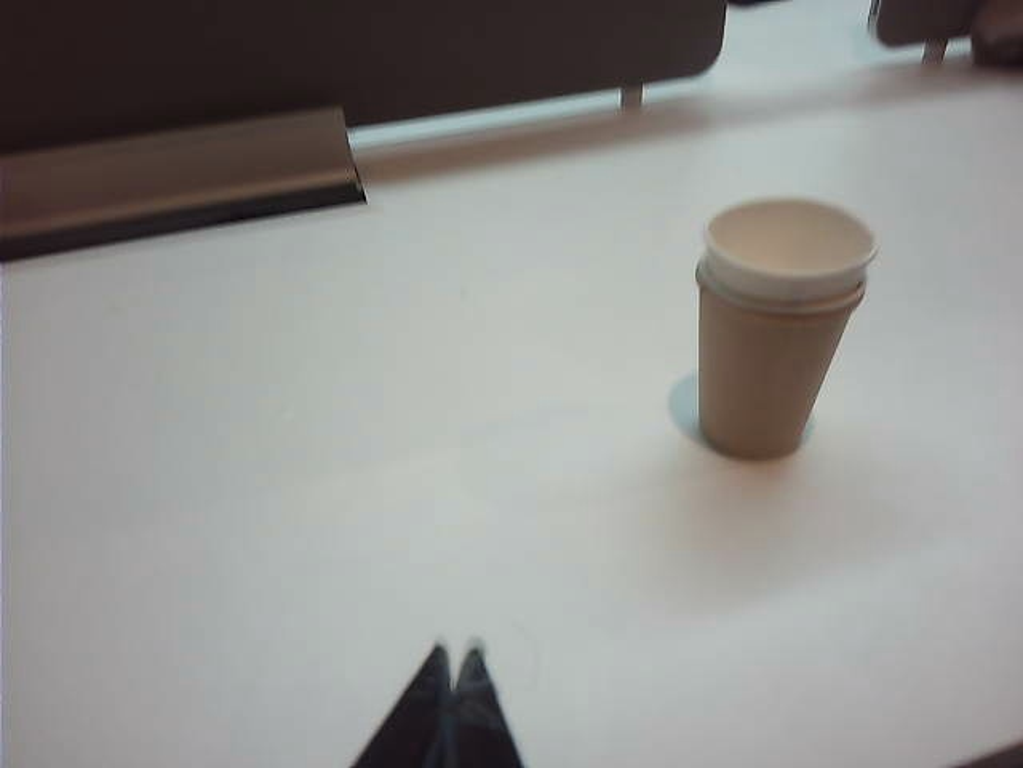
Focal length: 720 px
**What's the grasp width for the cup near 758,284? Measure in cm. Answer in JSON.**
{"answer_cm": 6.4}

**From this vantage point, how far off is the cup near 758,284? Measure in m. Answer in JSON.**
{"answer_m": 0.308}

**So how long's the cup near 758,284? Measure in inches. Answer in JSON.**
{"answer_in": 5.1}

